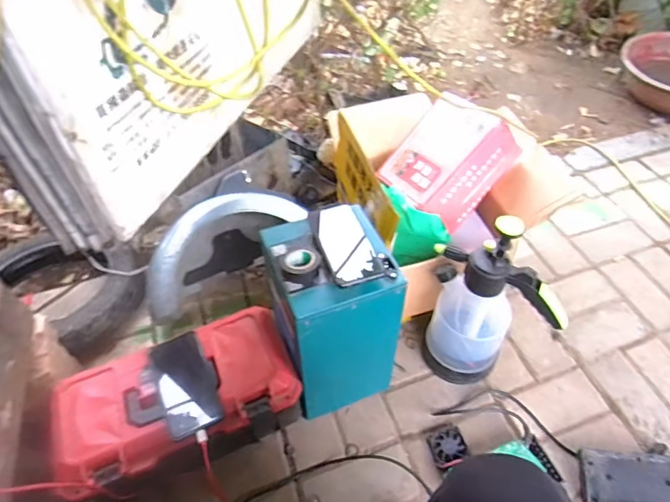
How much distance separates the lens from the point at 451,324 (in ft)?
2.765

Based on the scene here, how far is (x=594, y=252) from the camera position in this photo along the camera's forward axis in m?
1.057

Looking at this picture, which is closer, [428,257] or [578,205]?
[428,257]

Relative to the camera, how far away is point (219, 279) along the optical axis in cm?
103.7

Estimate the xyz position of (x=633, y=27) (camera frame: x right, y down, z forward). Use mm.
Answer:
(1049, -785, 1572)

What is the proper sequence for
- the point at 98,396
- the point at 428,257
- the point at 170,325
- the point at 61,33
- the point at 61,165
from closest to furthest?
1. the point at 61,33
2. the point at 61,165
3. the point at 98,396
4. the point at 428,257
5. the point at 170,325

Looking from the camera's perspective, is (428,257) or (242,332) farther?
(428,257)

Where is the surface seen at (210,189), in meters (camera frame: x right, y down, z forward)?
(-0.272, -0.135, 1.027)

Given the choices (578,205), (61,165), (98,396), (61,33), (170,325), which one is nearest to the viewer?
(61,33)

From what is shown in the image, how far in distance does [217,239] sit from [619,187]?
1.040m

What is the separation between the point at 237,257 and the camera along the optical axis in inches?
41.90

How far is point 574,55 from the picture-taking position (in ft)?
5.435

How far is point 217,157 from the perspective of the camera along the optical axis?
1265 mm

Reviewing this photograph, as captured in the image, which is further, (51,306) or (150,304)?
(51,306)

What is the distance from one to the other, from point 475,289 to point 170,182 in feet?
1.749

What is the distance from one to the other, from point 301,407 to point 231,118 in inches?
22.00

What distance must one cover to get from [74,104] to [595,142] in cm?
133.9

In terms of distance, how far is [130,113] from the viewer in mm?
656

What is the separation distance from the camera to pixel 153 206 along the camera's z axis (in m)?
0.753

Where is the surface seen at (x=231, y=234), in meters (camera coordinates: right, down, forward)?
(-0.232, -0.036, 1.053)

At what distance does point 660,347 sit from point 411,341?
0.495 metres

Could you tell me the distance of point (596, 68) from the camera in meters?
1.600

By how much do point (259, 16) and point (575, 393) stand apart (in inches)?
32.28
